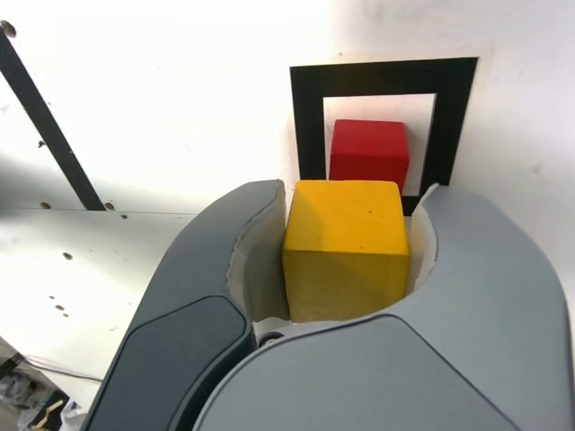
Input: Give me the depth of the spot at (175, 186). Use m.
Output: 0.265
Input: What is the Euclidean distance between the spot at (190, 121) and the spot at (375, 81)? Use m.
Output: 0.116
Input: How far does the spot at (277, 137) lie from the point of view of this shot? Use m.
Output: 0.224
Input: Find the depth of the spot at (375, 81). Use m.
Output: 0.191
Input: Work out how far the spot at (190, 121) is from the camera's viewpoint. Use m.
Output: 0.226
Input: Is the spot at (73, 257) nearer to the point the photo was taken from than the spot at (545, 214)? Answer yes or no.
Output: no
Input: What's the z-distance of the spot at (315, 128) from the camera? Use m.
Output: 0.215
